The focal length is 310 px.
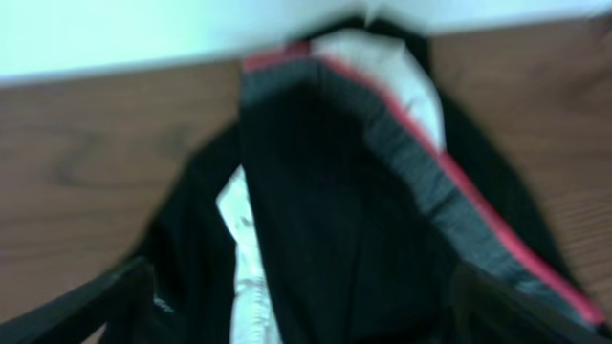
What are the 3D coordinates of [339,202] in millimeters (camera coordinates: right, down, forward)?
(27, 23, 231)

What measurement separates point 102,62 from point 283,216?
0.212 metres

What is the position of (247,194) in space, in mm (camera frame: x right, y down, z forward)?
(-43, 19, 240)

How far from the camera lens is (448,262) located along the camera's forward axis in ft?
0.749

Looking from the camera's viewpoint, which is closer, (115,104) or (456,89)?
(115,104)

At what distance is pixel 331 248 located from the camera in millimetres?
224

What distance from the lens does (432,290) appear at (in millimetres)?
219

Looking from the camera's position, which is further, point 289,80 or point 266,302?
point 289,80

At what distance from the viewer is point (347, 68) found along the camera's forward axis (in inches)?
10.00

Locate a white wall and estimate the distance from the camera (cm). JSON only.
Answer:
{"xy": [144, 33], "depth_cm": 24.9}

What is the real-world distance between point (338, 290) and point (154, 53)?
25.1 centimetres

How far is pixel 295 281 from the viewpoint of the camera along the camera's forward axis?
221 millimetres

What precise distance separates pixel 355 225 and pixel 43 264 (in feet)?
0.793

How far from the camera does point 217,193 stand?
24.3 centimetres

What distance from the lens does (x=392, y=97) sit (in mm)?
251

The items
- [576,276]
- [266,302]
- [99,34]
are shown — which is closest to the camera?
[266,302]

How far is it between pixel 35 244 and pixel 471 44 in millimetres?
427

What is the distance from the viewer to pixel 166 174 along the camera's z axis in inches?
10.23
